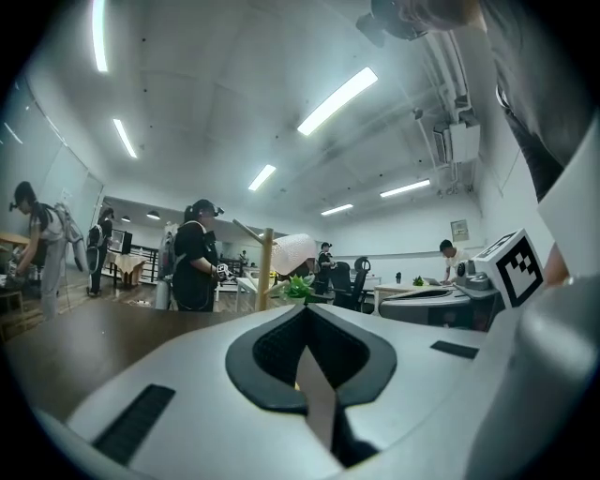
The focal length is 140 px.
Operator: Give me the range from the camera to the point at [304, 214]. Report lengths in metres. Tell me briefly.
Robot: Approximately 5.97 m.
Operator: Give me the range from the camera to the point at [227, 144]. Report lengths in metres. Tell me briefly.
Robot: Approximately 2.86 m.
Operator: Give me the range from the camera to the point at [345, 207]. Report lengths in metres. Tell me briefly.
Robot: Approximately 4.25 m.
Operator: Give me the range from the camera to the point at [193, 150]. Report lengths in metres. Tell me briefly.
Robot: Approximately 2.82 m.
